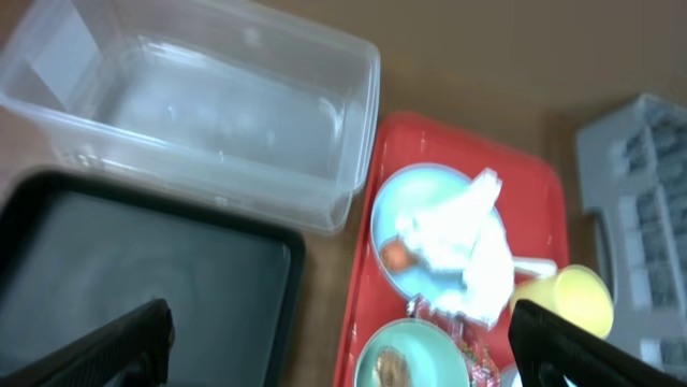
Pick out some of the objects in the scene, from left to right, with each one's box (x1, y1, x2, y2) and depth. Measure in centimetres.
- clear plastic container: [0, 0, 380, 233]; 43.7 cm
- black tray: [0, 172, 305, 386]; 32.9 cm
- red tray: [334, 112, 569, 387]; 50.7 cm
- green bowl: [354, 318, 469, 387]; 36.0 cm
- light blue plate: [370, 163, 470, 302]; 45.3 cm
- white crumpled napkin: [395, 169, 514, 327]; 39.6 cm
- yellow cup: [510, 264, 614, 339]; 38.6 cm
- gray plastic crate: [578, 95, 687, 379]; 49.2 cm

